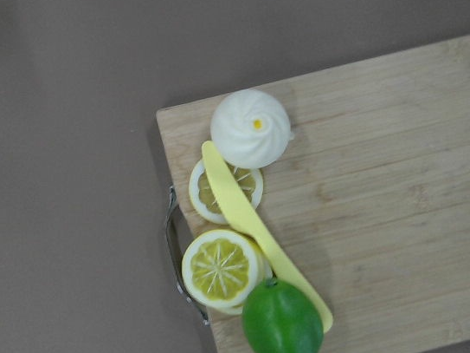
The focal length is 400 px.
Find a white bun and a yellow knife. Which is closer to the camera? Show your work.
White bun: pixel (251, 128), depth ≈ 28.3 cm
Yellow knife: pixel (249, 222), depth ≈ 31.2 cm
Compare the depths: 28.3 < 31.2
Closer: white bun
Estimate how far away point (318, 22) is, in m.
0.338
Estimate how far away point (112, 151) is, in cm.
33.7
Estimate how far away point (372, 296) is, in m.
0.320
